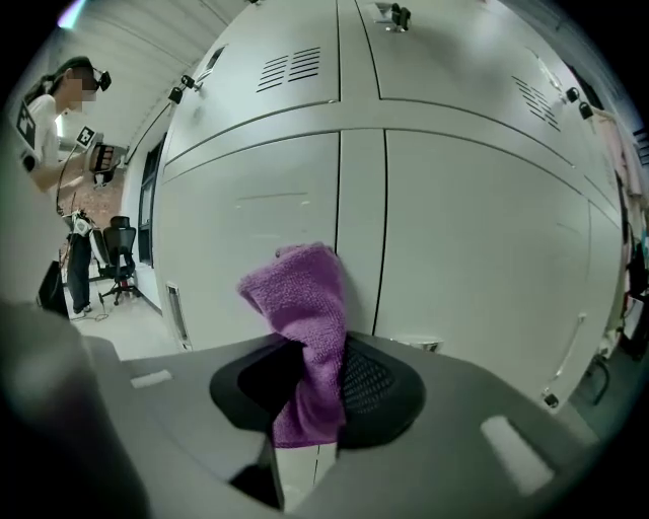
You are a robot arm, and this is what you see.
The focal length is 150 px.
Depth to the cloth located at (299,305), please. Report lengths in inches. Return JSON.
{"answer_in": 3.4}

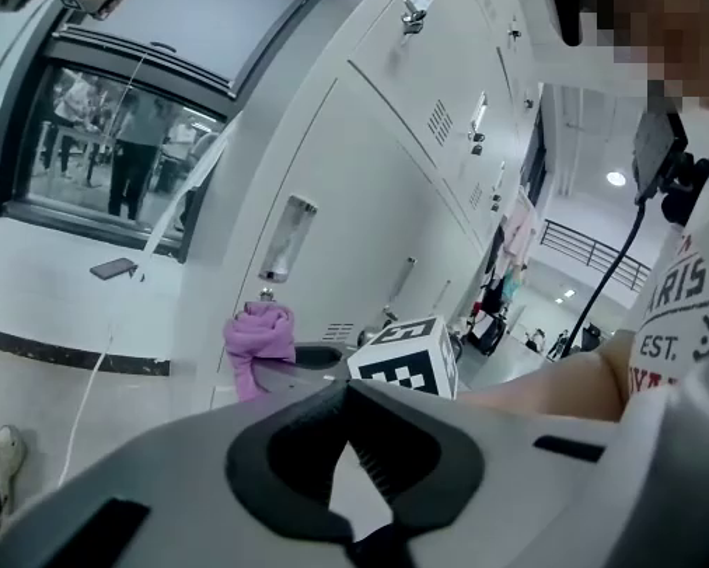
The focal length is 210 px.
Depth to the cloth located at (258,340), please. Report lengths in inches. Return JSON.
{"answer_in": 7.7}

